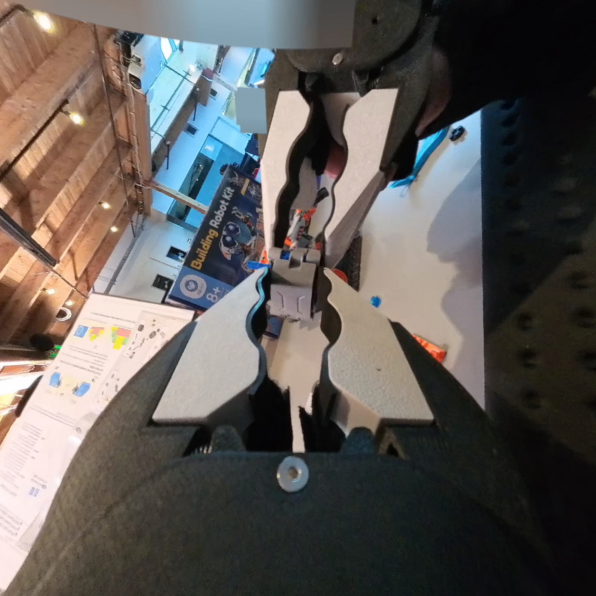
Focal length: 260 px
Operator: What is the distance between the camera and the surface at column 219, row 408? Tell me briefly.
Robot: Roughly 6.5 centimetres.
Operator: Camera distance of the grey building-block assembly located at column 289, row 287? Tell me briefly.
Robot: Approximately 14.4 centimetres.
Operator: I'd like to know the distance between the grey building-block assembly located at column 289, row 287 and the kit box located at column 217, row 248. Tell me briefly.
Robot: Around 39.8 centimetres.
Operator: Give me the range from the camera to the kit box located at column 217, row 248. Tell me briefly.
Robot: About 50.1 centimetres.
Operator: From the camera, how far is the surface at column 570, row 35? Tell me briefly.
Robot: Looks like 16.4 centimetres.
